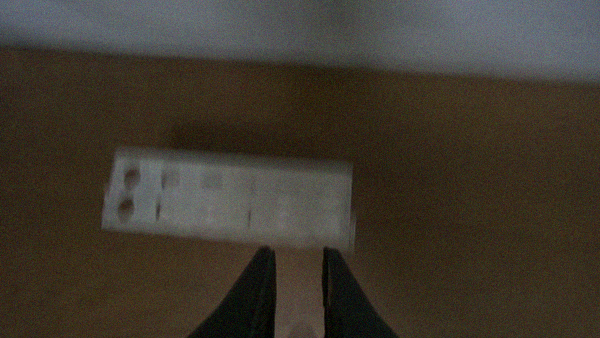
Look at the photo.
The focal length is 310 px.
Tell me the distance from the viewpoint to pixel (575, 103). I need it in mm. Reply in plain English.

The range from the camera to pixel (575, 103) is 312 millimetres.

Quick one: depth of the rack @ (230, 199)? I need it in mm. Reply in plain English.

The rack @ (230, 199) has a depth from the camera of 224 millimetres.

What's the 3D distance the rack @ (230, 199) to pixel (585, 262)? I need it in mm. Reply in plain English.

The distance from the rack @ (230, 199) to pixel (585, 262) is 326 millimetres.

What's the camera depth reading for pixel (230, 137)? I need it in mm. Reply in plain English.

The depth at pixel (230, 137) is 322 millimetres.

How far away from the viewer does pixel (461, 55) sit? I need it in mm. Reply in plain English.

In camera coordinates, pixel (461, 55) has a depth of 320 millimetres.

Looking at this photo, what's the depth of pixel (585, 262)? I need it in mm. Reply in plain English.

Pixel (585, 262) sits 281 millimetres from the camera.

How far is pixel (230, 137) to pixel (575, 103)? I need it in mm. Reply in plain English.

The straight-line distance between pixel (230, 137) and pixel (575, 103) is 356 millimetres.

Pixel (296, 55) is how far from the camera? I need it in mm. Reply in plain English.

Pixel (296, 55) appears at a camera distance of 338 millimetres.

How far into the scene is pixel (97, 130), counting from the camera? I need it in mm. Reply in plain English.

Pixel (97, 130) is at a depth of 332 millimetres.

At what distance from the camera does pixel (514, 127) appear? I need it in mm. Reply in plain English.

The estimated depth of pixel (514, 127) from the camera is 310 millimetres.

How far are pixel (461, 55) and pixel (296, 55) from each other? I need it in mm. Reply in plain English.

The distance from pixel (461, 55) to pixel (296, 55) is 174 millimetres.

